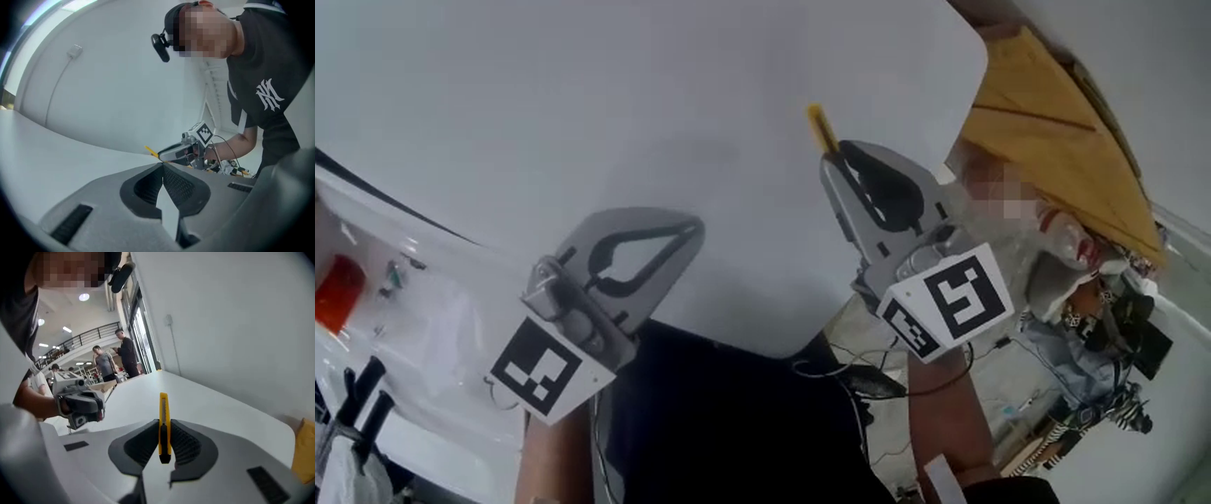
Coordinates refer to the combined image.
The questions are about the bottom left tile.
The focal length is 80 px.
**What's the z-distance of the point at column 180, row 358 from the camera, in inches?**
28.5 in, roughly.

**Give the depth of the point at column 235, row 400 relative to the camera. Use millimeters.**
Close to 262 mm.

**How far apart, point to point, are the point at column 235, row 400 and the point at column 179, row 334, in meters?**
approx 0.603 m

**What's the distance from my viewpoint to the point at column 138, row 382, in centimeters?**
Maybe 89.1 cm.

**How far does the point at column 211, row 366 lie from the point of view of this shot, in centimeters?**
The camera is 45.5 cm from the point at column 211, row 366.

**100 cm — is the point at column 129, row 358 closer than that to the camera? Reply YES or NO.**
NO

